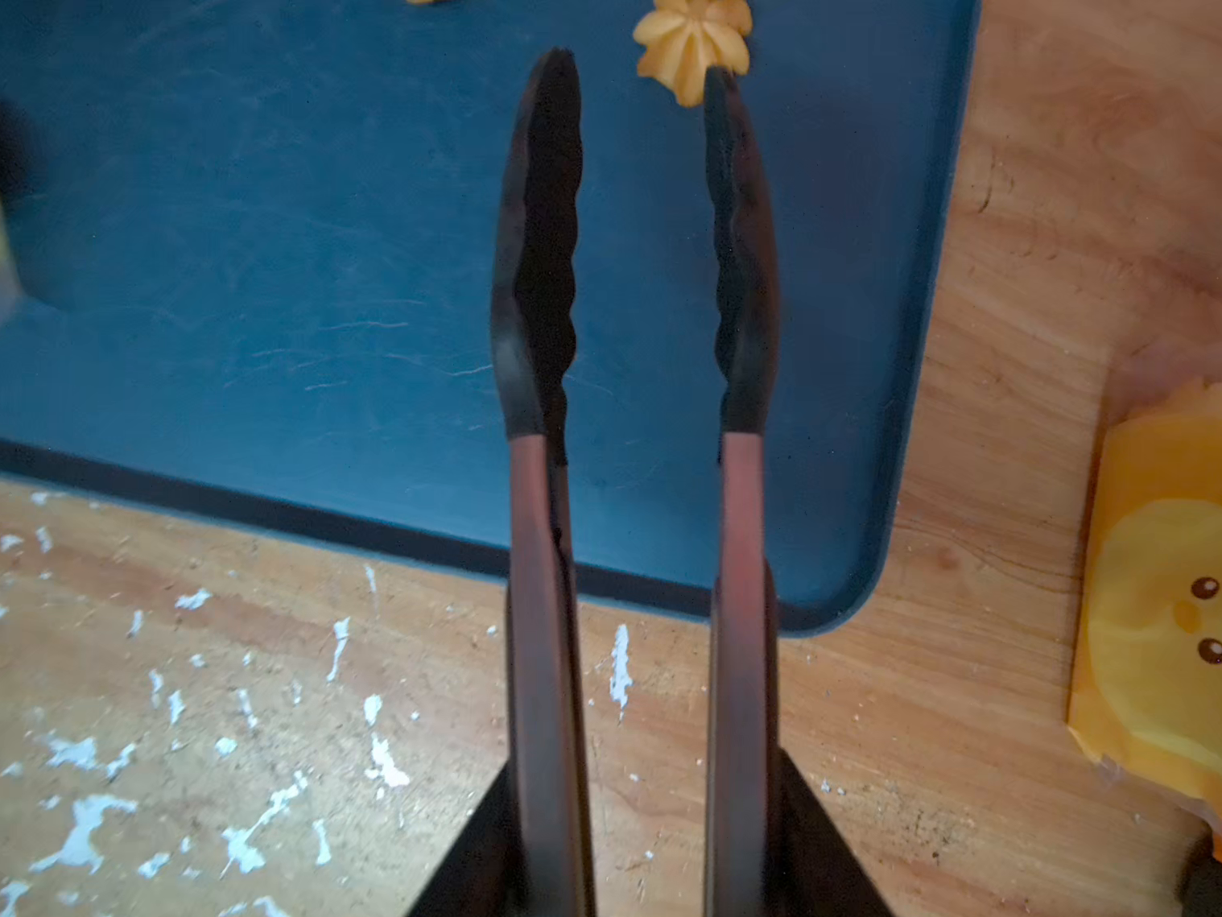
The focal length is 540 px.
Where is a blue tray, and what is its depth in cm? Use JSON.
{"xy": [255, 159], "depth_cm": 19.5}
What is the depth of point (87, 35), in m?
0.191
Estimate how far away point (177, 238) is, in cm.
19.2
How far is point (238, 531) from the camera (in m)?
0.196
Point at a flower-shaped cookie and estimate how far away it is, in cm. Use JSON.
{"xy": [690, 35], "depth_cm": 19.7}
